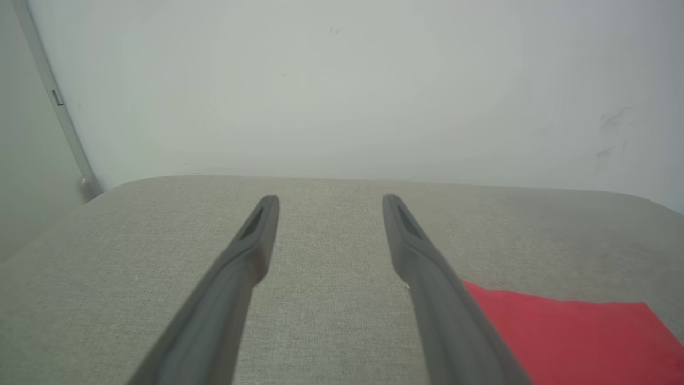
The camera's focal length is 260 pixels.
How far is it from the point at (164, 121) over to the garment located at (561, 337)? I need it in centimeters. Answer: 81.5 centimeters
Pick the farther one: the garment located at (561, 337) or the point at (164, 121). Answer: the point at (164, 121)
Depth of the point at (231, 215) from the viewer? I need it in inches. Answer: 14.6 inches
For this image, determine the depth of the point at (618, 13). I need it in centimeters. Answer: 53.5 centimeters
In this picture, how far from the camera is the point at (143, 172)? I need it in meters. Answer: 0.719 meters
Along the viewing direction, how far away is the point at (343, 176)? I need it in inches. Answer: 27.9 inches
